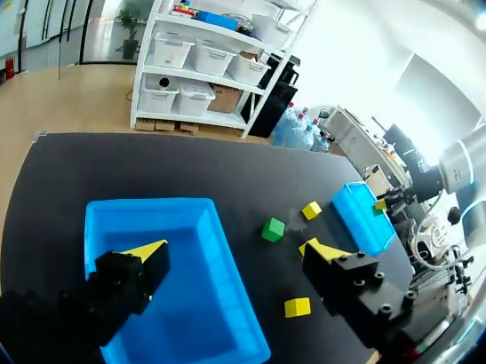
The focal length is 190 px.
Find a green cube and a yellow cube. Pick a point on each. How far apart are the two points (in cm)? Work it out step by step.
Green cube: pixel (274, 229), depth: about 31.7 cm
Yellow cube: pixel (297, 307), depth: about 22.6 cm
Gap across the image: about 11.3 cm
Depth gap = 31.7 - 22.6 = 9.1 cm
Straight-line distance = sqrt(gap across the image^2 + depth gap^2) = sqrt(11.3^2 + 9.1^2) = 14.5 cm
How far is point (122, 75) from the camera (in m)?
1.869
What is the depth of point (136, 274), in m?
0.065
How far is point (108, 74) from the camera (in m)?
1.799
